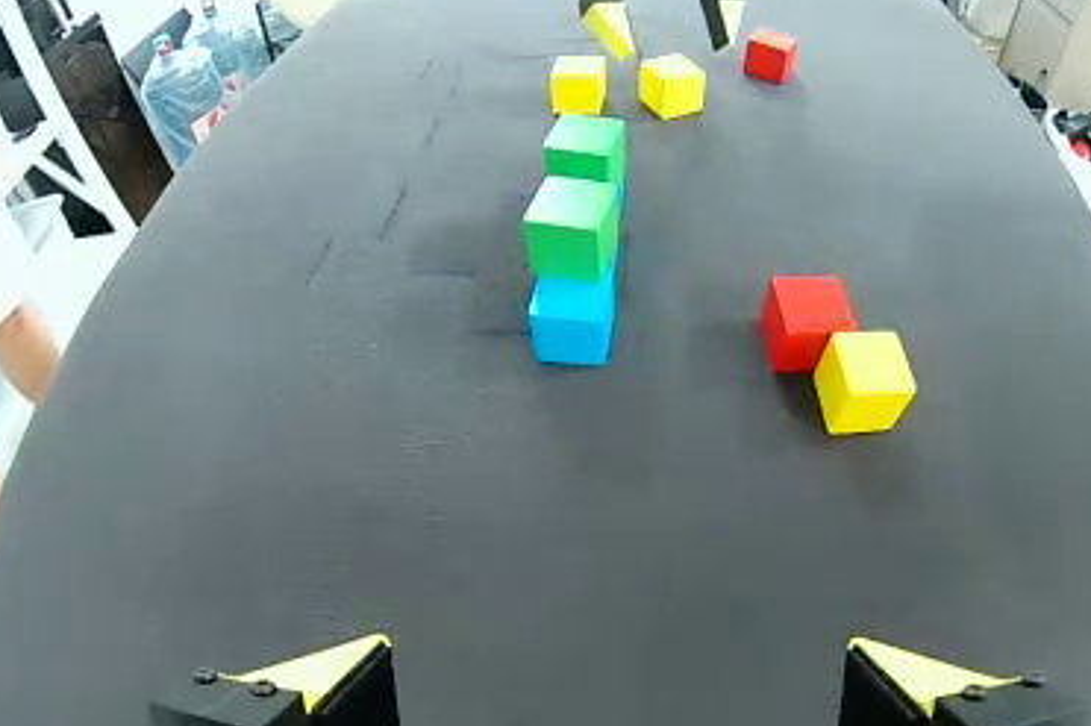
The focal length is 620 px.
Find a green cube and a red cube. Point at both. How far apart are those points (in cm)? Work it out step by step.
Green cube: pixel (571, 224), depth ≈ 22.4 cm
Red cube: pixel (807, 307), depth ≈ 24.1 cm
Difference in the image plane ≈ 9.8 cm
Depth difference = 24.1 − 22.4 = 1.7 cm
Distance = √(difference in the image plane² + depth difference²) = √(9.8² + 1.7²) = 9.9 cm
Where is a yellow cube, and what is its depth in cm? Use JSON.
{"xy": [866, 380], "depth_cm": 22.2}
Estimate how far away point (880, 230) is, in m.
0.309
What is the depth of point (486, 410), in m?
0.252
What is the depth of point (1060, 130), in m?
1.400
